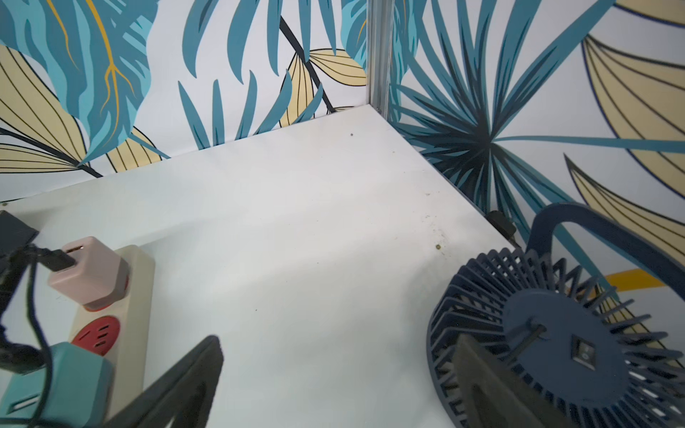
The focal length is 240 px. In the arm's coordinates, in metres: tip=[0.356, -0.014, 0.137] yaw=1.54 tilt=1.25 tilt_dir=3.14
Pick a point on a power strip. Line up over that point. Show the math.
Power strip: pixel (127, 352)
Going straight down, the gripper lands at: (351, 406)
Error right in the image ≈ -0.182 m
Error up in the image ≈ 0.030 m
Image right, in the arm's axes = (cos(yaw), sin(yaw)) = (cos(1.54), sin(1.54)) = (0.031, 1.000)
Image up, in the arm's axes = (-sin(yaw), cos(yaw)) = (-1.000, 0.031)
Move = error right × image right + error up × image up = -0.182 × (0.031, 1.000) + 0.030 × (-1.000, 0.031) = (-0.036, -0.181) m
Goal = tip + move = (0.356, -0.014) + (-0.036, -0.181) = (0.320, -0.195) m
Length of the move = √((-0.036)² + (-0.181)²) = 0.185 m
Already lined up (within 0.02 m)? 0.185 ≥ 0.02, so no
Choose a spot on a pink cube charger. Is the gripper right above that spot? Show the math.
Pink cube charger: pixel (91, 283)
Going straight down, the gripper lands at: (351, 406)
Error right in the image ≈ -0.207 m
Error up in the image ≈ 0.068 m
Image right, in the arm's axes = (cos(yaw), sin(yaw)) = (cos(1.54), sin(1.54)) = (0.031, 1.000)
Image up, in the arm's axes = (-sin(yaw), cos(yaw)) = (-1.000, 0.031)
Move = error right × image right + error up × image up = -0.207 × (0.031, 1.000) + 0.068 × (-1.000, 0.031) = (-0.074, -0.205) m
Goal = tip + move = (0.356, -0.014) + (-0.074, -0.205) = (0.282, -0.219) m
Length of the move = √((-0.074)² + (-0.205)²) = 0.218 m
Lined up (within 0.02 m)? 0.218 ≥ 0.02, so no
